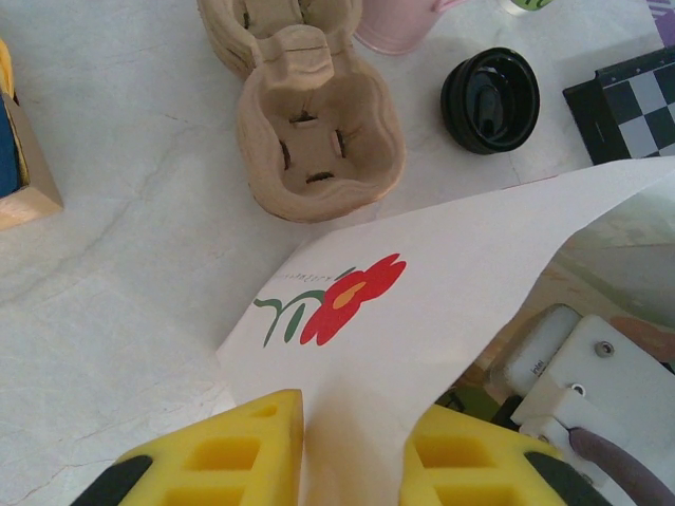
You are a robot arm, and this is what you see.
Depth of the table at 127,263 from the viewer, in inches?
11.8 inches
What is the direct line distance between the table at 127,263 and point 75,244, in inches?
1.4 inches
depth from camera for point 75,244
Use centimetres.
29.1 centimetres
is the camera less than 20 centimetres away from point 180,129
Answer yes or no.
no
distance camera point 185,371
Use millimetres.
303 millimetres
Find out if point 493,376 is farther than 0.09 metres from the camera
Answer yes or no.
yes
